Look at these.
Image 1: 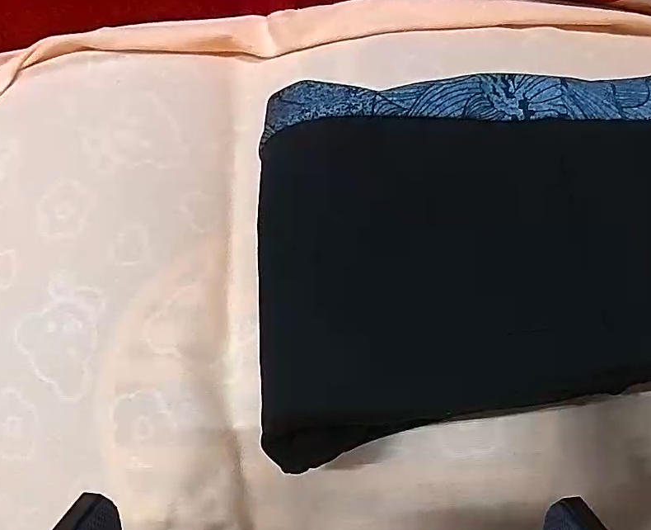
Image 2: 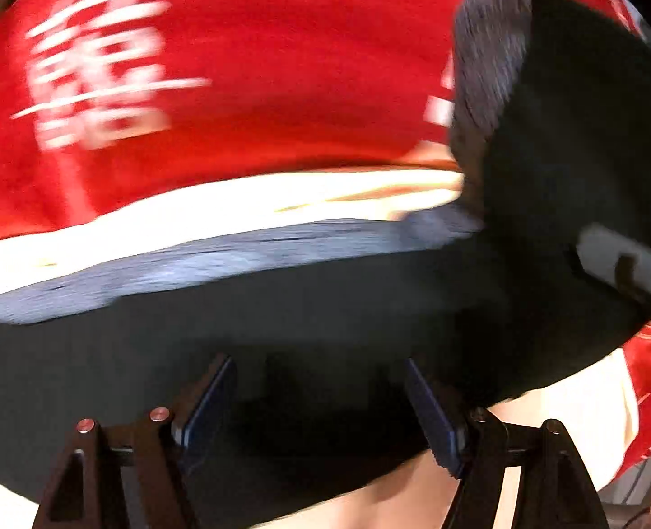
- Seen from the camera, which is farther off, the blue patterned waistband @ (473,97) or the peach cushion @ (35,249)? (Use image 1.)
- Of the blue patterned waistband @ (473,97) and the peach cushion @ (35,249), the camera is farther from the peach cushion.
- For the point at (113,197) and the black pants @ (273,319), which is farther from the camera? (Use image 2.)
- Of the two, the point at (113,197) and the black pants @ (273,319), the farther is the point at (113,197).
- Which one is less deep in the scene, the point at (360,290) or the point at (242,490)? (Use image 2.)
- Of the point at (360,290) and the point at (242,490), the camera is closer to the point at (242,490).
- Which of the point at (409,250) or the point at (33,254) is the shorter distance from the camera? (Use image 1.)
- The nearer to the camera, of the point at (409,250) and the point at (33,254), is the point at (409,250).
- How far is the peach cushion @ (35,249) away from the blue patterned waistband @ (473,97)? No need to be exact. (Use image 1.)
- Going straight from the peach cushion @ (35,249) to the blue patterned waistband @ (473,97) covers 318 mm.
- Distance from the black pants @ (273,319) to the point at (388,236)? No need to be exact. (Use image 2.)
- The vector from the point at (388,236) to the black pants @ (273,319) has a length of 86 mm.
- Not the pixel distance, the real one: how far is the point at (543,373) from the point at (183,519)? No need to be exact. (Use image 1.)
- Measured point to point, the point at (543,373) and the point at (183,519) are 231 mm apart.
